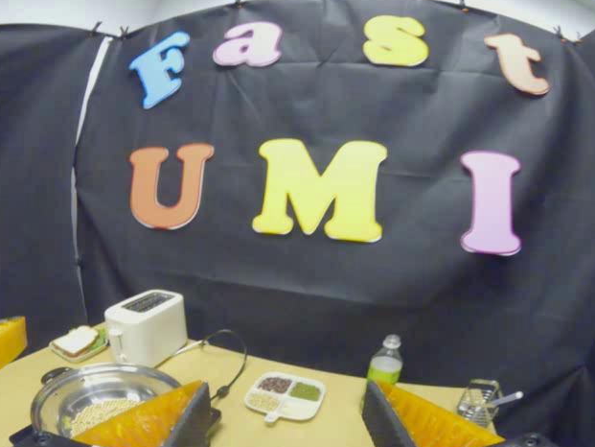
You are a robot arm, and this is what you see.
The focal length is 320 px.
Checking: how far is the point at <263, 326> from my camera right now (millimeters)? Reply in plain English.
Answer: Depth: 840 millimetres.
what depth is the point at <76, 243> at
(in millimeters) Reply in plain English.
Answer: About 931 millimetres.
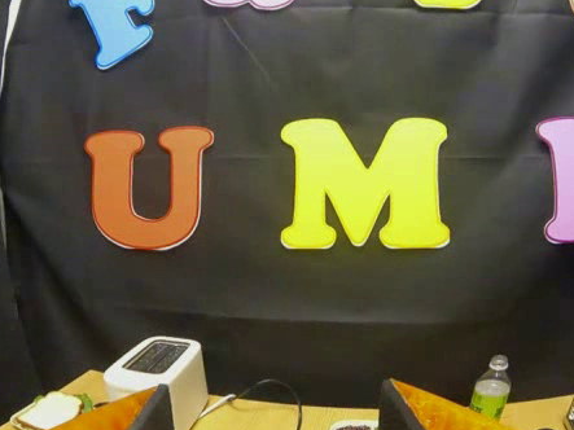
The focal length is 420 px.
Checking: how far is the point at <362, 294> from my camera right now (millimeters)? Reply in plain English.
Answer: Depth: 787 millimetres.
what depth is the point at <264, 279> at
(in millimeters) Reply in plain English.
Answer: About 815 millimetres.
